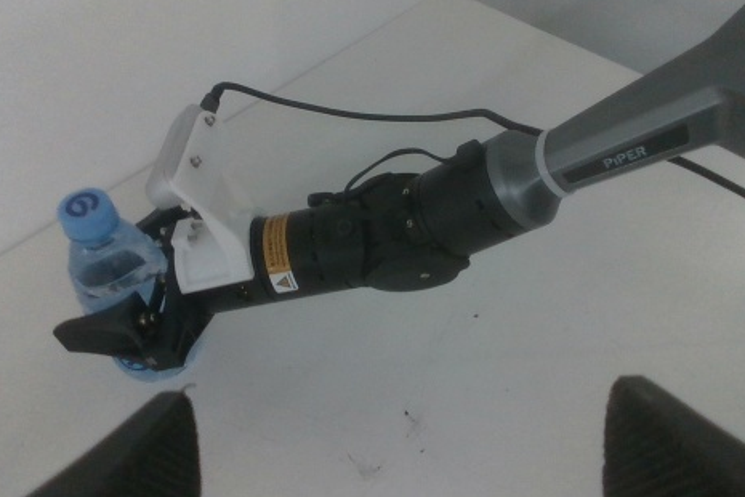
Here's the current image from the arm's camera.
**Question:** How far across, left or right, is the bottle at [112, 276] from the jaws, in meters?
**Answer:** left 0.164 meters

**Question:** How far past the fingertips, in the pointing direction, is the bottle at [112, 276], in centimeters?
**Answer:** 31.0 centimeters

